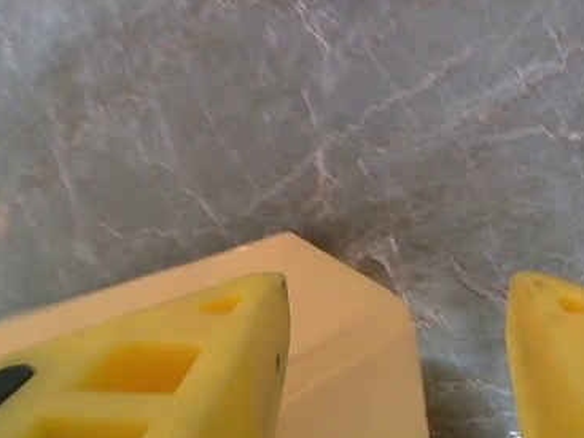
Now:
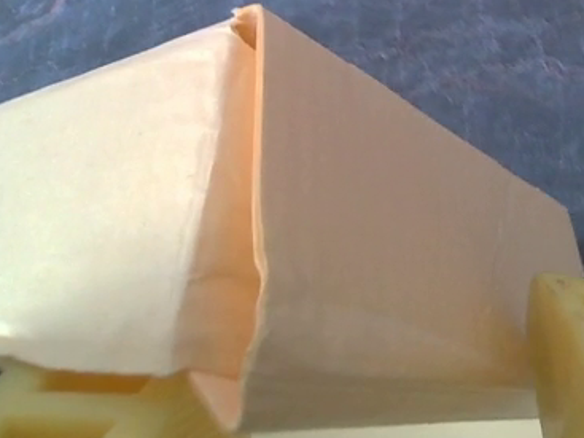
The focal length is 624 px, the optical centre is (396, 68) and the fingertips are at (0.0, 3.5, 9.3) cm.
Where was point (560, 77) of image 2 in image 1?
[234, 6]
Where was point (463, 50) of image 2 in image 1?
[165, 15]
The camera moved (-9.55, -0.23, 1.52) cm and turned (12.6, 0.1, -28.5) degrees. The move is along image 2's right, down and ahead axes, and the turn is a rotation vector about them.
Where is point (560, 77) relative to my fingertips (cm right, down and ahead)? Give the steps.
Same point in image 1: (234, 6)
Lens distortion: small
With the camera's turn undone = (234, 6) rotated by (-12.6, -0.1, 28.5) degrees = (250, 69)
Parallax in x = 250 - 560 = -310 px
Pixels from centre = 250 - 396 = -146 px
Depth = (focal length · move right - pixels from centre · move ahead) / parallax = (624 · (-9.55) - (-146) · 1.52) / (-310) = (-5959.2 - (-221.92)) / (-310) = -5737.28 / (-310) = 18.5 cm
Right of the camera = (x - centre x) · depth / focal length = (560 - 396) · 18.5 / 624 = 4.9 cm
Down from the camera = (y - centre y) · depth / focal length = (77 - 68) · 18.5 / 624 = 0.3 cm
Offset = (right, down, depth) - fingertips = (4.9, 0.3, 18.5) - (0.0, 3.5, 9.3) = (4.9, -3.2, 9.2) cm
Between the fingers? no
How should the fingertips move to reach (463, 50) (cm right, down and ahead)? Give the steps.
Same point in image 1: (165, 15)
Lens distortion: small
With the camera's turn undone = (165, 15) rotated by (-12.6, -0.1, 28.5) degrees = (186, 44)
Parallax in x = 186 - 463 = -277 px
Pixels from centre = 186 - 396 = -210 px
Depth = (focal length · move right - pixels from centre · move ahead) / parallax = (624 · (-9.55) - (-210) · 1.52) / (-277) = (-5959.2 - (-319.2)) / (-277) = -5640 / (-277) = 20.4 cm
Right of the camera = (x - centre x) · depth / focal length = (463 - 396) · 20.4 / 624 = 2.2 cm
Down from the camera = (y - centre y) · depth / focal length = (50 - 68) · 20.4 / 624 = -0.6 cm
Offset = (right, down, depth) - fingertips = (2.2, -0.6, 20.4) - (0.0, 3.5, 9.3) = (2.2, -4.1, 11.1) cm
Between the fingers? no
